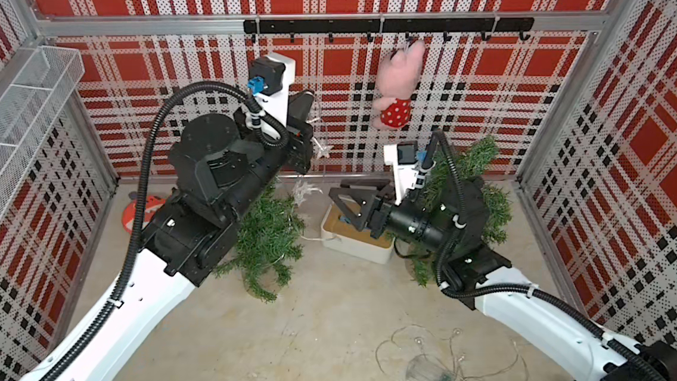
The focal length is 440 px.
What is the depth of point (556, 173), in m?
1.137
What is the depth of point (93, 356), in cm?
40.9
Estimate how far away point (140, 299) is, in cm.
42.8
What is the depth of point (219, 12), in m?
0.914
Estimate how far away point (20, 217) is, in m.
0.885
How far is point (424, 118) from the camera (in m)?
1.153
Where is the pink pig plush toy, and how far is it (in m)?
(399, 71), 0.929 m
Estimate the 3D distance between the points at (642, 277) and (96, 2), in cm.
122.1
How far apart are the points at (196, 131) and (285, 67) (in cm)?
11.9
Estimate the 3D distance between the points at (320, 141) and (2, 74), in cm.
63.9
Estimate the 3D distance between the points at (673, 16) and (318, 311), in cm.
86.6
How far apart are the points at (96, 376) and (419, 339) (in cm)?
68.1
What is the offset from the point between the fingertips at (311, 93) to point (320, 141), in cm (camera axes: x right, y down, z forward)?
1.5, 5.2, 6.1
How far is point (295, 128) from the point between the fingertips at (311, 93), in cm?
9.7
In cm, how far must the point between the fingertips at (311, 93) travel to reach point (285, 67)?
12.0
